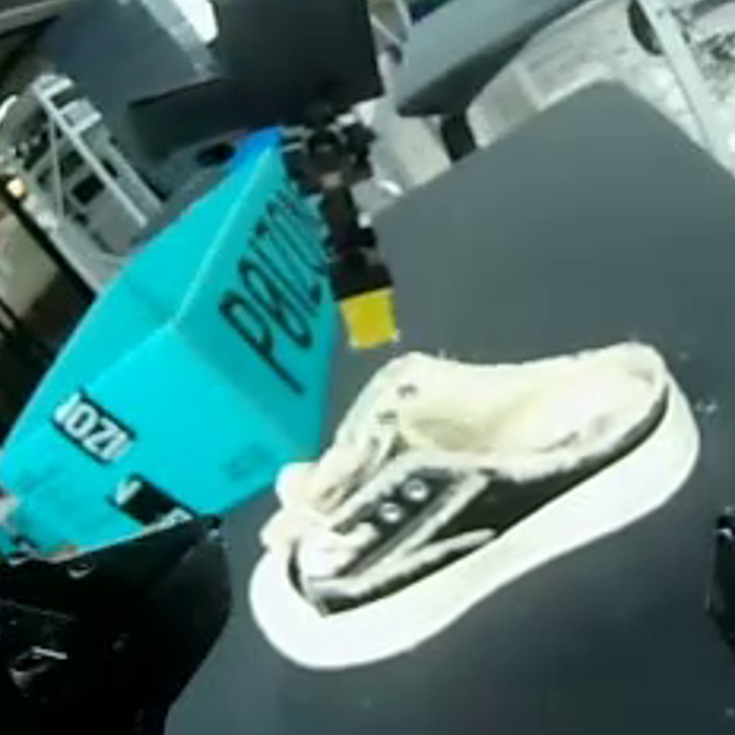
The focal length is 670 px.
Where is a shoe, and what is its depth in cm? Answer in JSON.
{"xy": [464, 476], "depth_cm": 27.1}
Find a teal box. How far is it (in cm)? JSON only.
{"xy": [182, 391], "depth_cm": 45.9}
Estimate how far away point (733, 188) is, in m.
0.466
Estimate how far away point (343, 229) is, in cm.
28.6
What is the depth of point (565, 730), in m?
0.238
